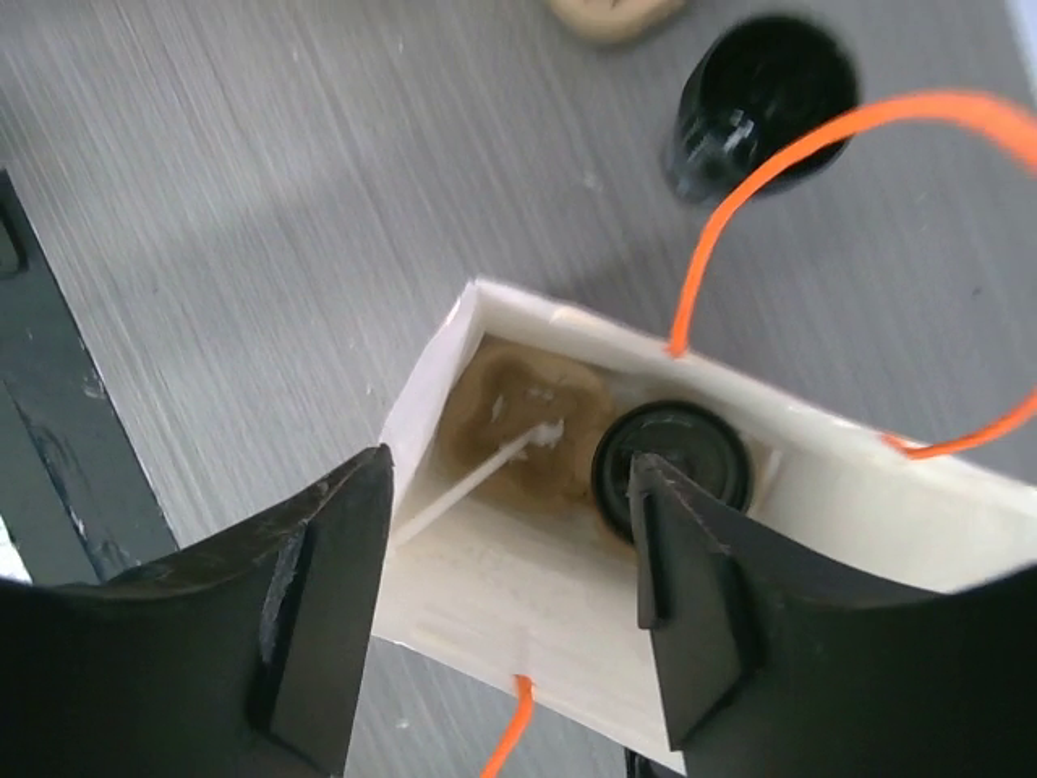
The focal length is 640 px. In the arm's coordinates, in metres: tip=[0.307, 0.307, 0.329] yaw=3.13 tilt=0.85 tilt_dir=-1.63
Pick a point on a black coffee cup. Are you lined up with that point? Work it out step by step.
Black coffee cup: at (775, 76)
Going straight down, the gripper lands at: (494, 405)
Offset right in the picture ≈ 0.163 m
Offset up in the picture ≈ 0.196 m
Picture right, in the arm's axes = (cos(yaw), sin(yaw)) = (cos(3.13), sin(3.13)) = (-1.000, 0.012)
Picture up, in the arm's axes = (-sin(yaw), cos(yaw)) = (-0.012, -1.000)
Move = offset right · picture right + offset up · picture up = 0.163 · (-1.000, 0.012) + 0.196 · (-0.012, -1.000) = (-0.165, -0.194) m
Target = tip + move = (0.307, 0.307) + (-0.165, -0.194) = (0.142, 0.113) m
Length of the move = √((-0.165)² + (-0.194)²) = 0.255 m
Lined up (within 0.02 m)? 0.255 ≥ 0.02, so no
